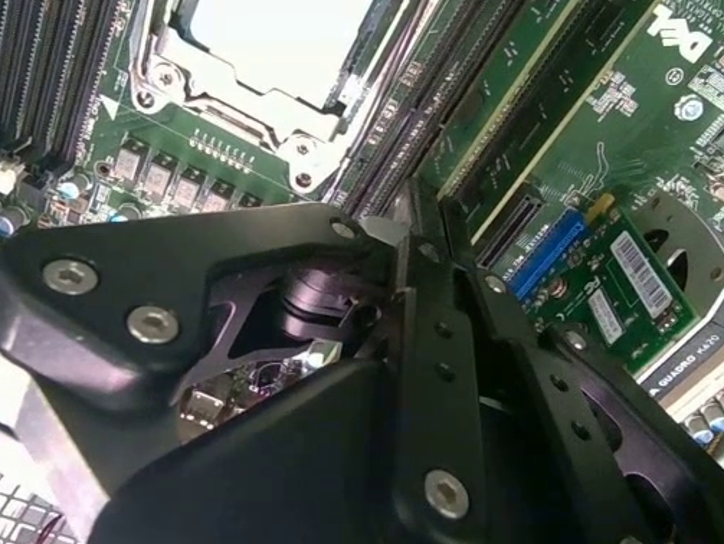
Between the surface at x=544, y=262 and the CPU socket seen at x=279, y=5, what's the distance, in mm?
117 mm

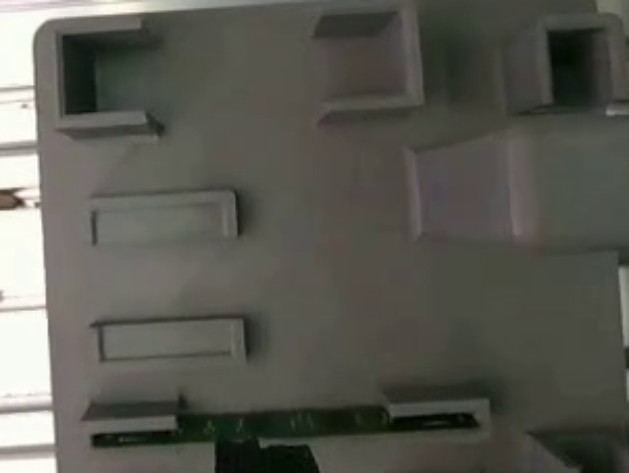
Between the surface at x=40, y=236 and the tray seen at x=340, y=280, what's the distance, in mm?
118 mm

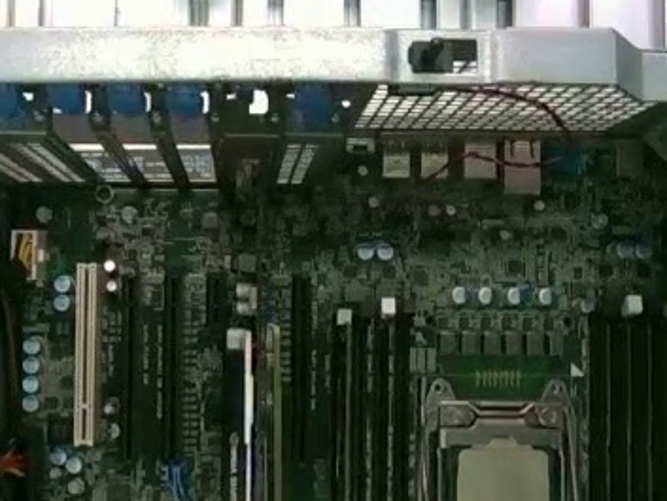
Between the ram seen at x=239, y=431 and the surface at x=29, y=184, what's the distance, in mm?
160 mm

